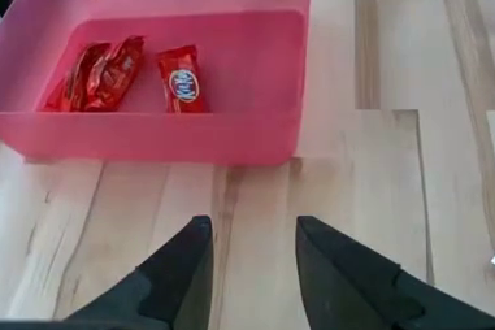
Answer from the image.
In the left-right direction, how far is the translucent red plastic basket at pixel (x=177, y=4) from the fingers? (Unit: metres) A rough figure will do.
About 0.05 m left, I think.
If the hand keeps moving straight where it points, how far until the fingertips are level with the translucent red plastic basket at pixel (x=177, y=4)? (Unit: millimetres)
330 mm or so.
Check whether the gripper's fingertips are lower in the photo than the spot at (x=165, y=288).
No.
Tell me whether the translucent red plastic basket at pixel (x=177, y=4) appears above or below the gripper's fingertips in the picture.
The translucent red plastic basket at pixel (x=177, y=4) appears above the gripper's fingertips in the picture.
